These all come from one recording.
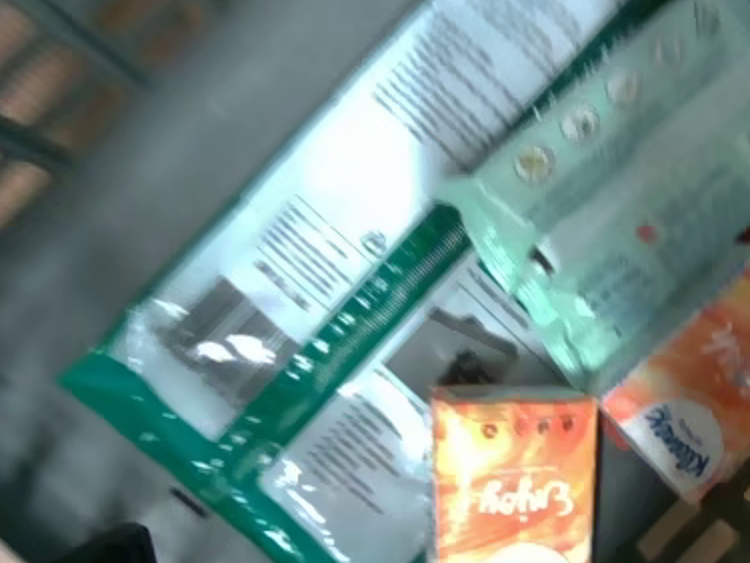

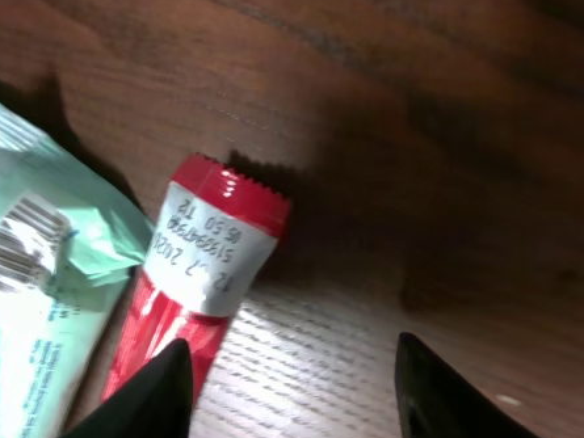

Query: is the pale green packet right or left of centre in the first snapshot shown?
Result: Right.
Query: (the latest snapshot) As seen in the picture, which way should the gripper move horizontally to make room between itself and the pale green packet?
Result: Right.
